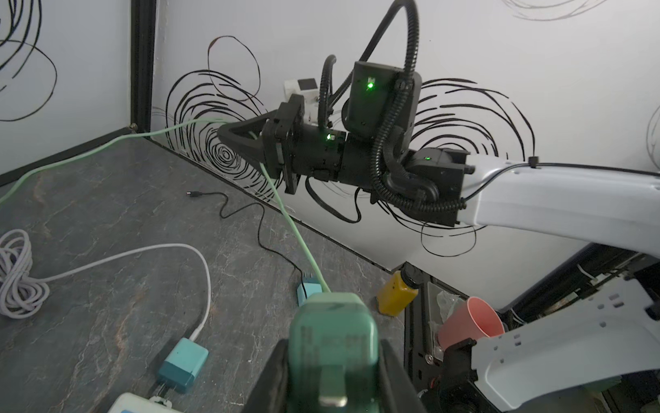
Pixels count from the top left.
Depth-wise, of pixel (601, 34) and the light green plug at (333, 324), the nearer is the light green plug at (333, 324).
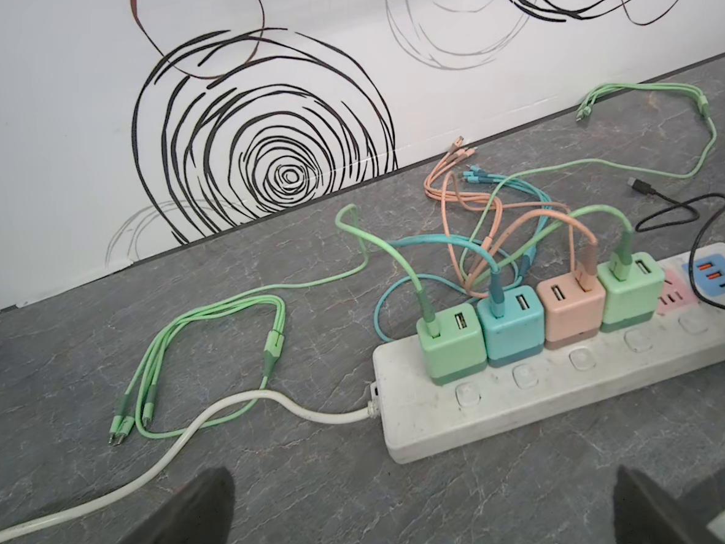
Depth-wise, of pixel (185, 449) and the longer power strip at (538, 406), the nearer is the longer power strip at (538, 406).
